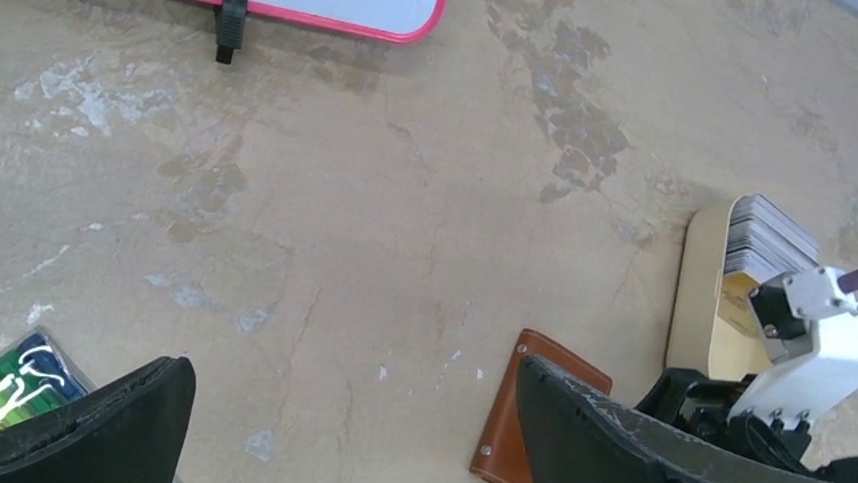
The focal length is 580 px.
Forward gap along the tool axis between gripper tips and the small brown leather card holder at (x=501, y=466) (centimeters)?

Looks like 7 centimeters.

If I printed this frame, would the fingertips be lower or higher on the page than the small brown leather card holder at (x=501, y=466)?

In the frame, the fingertips appear higher than the small brown leather card holder at (x=501, y=466).

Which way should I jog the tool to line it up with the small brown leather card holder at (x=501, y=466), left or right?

Right, as far as I can tell.

